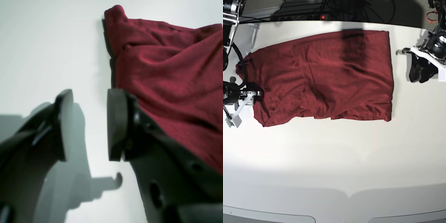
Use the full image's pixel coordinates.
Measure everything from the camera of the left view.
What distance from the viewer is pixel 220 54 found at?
0.215 meters

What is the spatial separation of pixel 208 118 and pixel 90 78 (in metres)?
0.131

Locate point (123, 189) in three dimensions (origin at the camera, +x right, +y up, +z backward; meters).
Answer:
(0.011, -0.072, -0.156)

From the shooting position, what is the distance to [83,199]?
14.2 cm

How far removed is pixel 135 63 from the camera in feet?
0.557

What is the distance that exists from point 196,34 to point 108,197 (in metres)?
0.225

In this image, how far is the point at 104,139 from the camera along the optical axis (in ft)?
0.538

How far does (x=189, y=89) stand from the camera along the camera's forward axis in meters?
0.190

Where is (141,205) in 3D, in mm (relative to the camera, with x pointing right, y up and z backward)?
(27, -86, -157)

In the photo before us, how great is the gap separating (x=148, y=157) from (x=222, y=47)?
204 mm

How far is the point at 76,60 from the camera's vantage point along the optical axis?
0.590 feet

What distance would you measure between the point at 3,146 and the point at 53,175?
87 millimetres

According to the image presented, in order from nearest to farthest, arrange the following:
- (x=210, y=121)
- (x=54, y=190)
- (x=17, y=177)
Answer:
1. (x=17, y=177)
2. (x=54, y=190)
3. (x=210, y=121)

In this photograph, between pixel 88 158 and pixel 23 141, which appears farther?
pixel 88 158

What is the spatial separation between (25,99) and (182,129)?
0.520 feet

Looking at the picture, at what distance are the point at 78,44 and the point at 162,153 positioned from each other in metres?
0.160

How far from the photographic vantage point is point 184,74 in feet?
0.638

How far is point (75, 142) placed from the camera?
154 millimetres

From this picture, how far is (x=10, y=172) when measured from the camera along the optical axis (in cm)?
5.8

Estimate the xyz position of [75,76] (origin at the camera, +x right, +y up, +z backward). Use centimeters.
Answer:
(-3.8, 3.7, -17.4)

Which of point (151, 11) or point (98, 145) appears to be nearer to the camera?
point (98, 145)

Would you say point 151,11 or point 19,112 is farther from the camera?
point 151,11

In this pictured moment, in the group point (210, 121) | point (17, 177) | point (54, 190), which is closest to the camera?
point (17, 177)
